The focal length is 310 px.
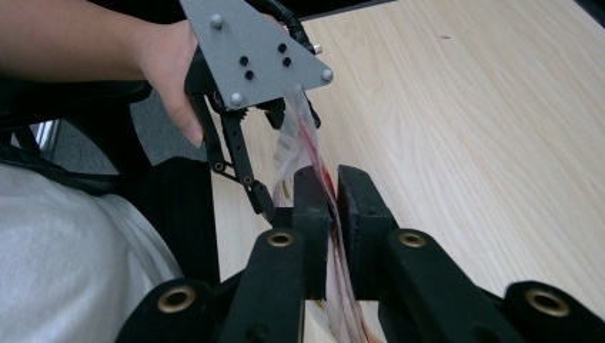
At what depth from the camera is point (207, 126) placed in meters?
0.207

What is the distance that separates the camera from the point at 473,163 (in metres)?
0.371

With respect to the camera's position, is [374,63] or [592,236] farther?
[374,63]

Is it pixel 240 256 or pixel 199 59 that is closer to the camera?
pixel 199 59

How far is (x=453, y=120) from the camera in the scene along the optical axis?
401 mm

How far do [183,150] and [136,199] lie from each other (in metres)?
0.723

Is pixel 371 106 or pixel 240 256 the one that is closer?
pixel 240 256

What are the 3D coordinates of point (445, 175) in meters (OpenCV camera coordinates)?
(0.171, 0.004, 0.367)

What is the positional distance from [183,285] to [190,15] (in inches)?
5.22

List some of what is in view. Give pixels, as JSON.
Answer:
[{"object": "thin film", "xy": [301, 142]}]

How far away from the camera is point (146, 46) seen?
9.52 inches

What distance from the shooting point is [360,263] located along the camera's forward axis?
81mm

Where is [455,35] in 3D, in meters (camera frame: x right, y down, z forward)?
(0.235, -0.208, 0.471)

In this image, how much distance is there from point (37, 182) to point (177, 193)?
0.173 m

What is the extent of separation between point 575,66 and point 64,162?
57.61 inches

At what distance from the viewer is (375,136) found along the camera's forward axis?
15.79 inches

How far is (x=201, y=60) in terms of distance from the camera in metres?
0.191

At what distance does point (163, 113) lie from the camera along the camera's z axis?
1228mm
